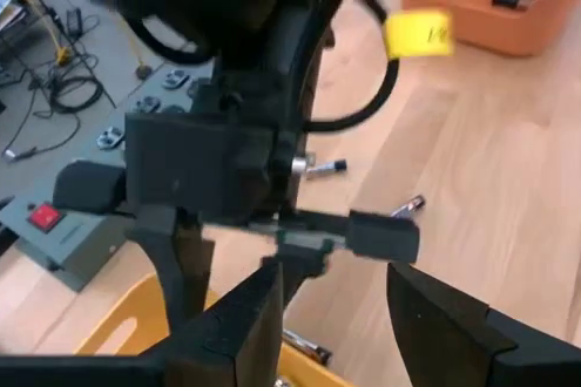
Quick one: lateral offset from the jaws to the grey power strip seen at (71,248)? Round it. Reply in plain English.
The arm's lateral step to align the jaws with the grey power strip seen at (71,248) is 0.21 m left.
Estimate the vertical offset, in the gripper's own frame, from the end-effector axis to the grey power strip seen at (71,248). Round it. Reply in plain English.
The up/down move of the end effector in its own frame that lines it up with the grey power strip seen at (71,248) is 0.08 m down.
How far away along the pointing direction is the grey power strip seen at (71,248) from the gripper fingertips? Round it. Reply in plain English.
The forward distance from the fingertips along the gripper's pointing direction to the grey power strip seen at (71,248) is 0.20 m.
